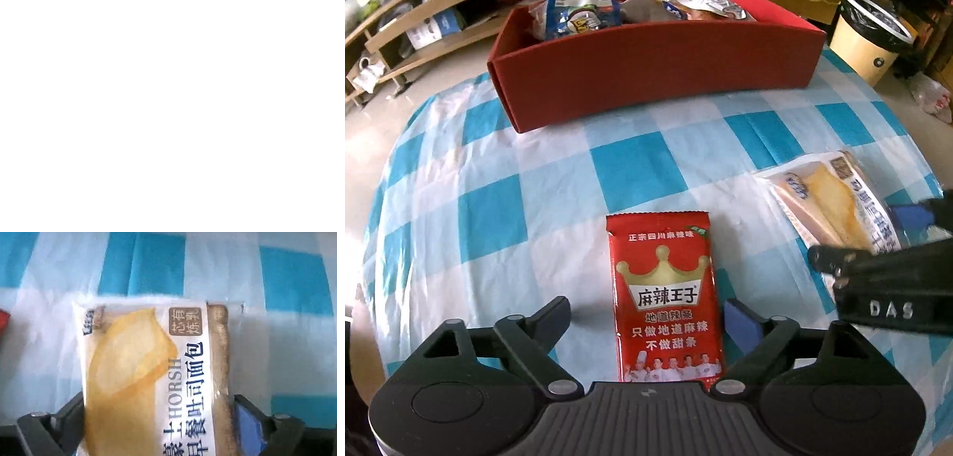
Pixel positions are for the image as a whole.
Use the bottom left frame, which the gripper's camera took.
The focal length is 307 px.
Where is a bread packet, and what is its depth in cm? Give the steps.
Pixel: (158, 384)
Opposite edges: (84, 396), (227, 386)
Size in the image = √((227 - 84)² + (396 - 386)²) = 143 px
Physical size ≈ 6.2 cm
Depth = focal length · physical size / size in the image = 307 · 6.2 / 143 = 13.3 cm
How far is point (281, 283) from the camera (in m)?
0.20
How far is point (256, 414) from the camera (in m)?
0.11
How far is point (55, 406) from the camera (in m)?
0.16
